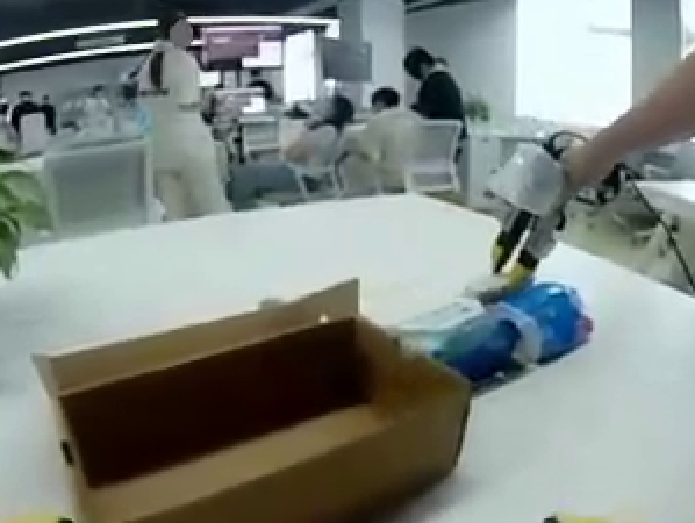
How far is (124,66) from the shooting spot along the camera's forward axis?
5975 mm

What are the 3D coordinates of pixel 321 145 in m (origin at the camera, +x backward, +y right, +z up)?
(-3.317, -0.165, 0.798)

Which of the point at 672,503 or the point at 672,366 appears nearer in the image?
the point at 672,503

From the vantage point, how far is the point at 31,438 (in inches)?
15.44

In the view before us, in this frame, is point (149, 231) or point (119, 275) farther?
point (149, 231)

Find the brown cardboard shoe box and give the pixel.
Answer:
(245, 435)

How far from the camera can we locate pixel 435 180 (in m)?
3.483

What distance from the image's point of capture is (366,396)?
1.573 feet

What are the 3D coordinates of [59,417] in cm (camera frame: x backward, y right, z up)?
(-29.9, -20.7, -10.9)

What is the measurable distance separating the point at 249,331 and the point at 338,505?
30.1cm

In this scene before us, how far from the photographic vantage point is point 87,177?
1763mm

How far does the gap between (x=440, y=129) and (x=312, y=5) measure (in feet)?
15.471

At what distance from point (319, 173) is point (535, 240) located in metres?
2.869

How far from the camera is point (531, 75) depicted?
553.1cm

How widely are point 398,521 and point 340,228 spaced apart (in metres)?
0.820

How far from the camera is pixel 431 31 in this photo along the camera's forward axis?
22.131ft

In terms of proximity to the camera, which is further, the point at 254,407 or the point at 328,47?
the point at 328,47

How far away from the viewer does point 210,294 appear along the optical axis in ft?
2.430
